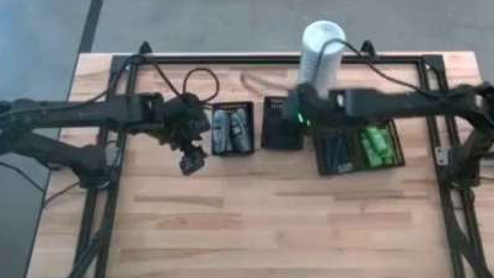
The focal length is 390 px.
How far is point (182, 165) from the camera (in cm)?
87.7
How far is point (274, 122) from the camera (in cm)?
83.3
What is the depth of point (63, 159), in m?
0.84
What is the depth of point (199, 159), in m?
0.87
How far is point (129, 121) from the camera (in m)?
0.75
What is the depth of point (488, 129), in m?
0.68
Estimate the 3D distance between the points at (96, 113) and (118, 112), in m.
0.04
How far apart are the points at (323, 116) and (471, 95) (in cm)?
25.7
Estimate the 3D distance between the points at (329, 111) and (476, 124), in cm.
25.5
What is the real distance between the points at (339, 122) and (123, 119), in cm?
40.8
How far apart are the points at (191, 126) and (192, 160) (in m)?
0.08
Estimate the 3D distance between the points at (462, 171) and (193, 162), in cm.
61.0
